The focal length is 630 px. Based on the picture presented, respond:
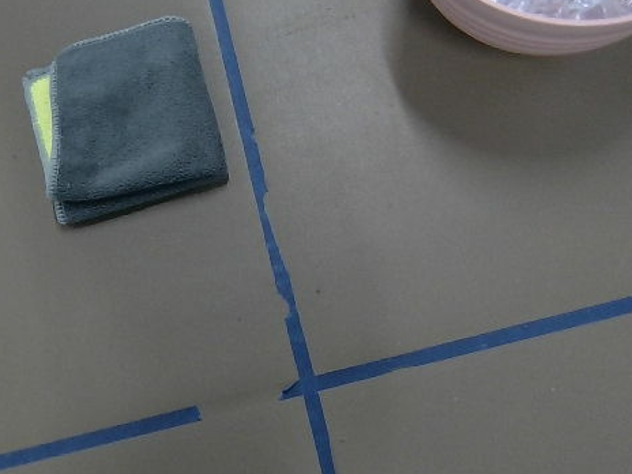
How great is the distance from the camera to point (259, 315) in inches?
16.06

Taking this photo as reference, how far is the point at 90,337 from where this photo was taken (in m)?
0.408

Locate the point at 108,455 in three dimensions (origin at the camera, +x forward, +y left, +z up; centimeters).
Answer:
(38.9, 13.3, -14.0)

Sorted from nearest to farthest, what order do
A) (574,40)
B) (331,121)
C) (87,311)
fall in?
1. (574,40)
2. (87,311)
3. (331,121)

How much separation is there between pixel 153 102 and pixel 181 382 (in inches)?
7.56

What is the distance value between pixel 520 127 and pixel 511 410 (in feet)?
0.608

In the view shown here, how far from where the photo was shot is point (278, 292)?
1.349ft

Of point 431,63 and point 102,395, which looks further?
point 431,63

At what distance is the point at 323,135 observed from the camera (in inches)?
17.23

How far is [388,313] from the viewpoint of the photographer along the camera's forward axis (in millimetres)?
406

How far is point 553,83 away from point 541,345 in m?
0.177

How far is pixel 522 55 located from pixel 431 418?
0.253 meters

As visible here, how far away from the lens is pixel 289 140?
0.438 metres

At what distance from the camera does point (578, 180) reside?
424 mm

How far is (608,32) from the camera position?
1.211 feet

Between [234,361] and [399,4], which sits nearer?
[234,361]

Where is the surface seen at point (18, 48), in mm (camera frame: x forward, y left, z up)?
(464, 223, 142)

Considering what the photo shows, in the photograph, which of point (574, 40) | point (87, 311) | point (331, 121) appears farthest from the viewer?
point (331, 121)

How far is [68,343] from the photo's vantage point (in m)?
0.407

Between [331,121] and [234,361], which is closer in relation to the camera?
[234,361]

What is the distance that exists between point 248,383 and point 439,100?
0.230 m

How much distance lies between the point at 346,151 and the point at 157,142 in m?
0.129

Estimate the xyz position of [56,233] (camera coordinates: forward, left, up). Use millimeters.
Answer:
(427, 180, 3)
